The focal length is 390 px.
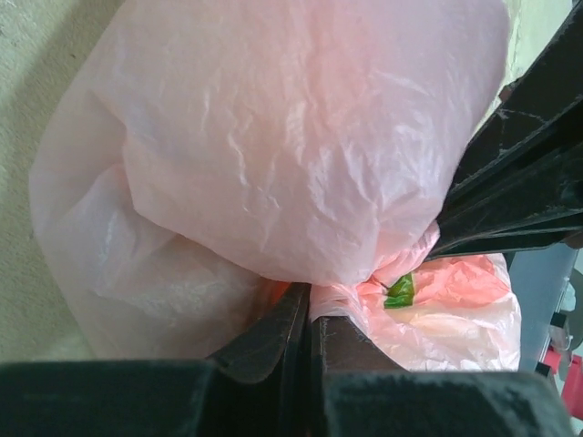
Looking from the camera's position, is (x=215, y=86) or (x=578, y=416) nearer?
(x=215, y=86)

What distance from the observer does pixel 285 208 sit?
99 millimetres

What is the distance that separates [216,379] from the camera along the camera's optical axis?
3.8cm

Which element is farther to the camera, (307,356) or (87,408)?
(307,356)

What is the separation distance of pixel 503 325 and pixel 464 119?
9.8cm

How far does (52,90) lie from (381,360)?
12.2 cm

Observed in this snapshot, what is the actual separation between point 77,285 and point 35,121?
0.050 m

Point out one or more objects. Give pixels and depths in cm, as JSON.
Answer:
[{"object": "green leaf", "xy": [400, 291], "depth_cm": 15.3}]

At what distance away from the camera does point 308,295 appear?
0.392ft

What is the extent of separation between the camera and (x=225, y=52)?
0.315 feet

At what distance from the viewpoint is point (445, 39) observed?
0.339 ft

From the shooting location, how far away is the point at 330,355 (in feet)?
0.250

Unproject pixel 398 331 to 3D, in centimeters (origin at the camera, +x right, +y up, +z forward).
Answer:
(4.0, -4.2, 14.3)

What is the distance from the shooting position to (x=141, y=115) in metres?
0.097

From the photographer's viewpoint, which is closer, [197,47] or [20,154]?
[197,47]

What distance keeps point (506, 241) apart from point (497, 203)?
0.130 feet

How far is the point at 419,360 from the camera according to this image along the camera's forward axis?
0.138 meters

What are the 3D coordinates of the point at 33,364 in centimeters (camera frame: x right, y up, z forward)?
(-2.2, -1.3, 3.6)
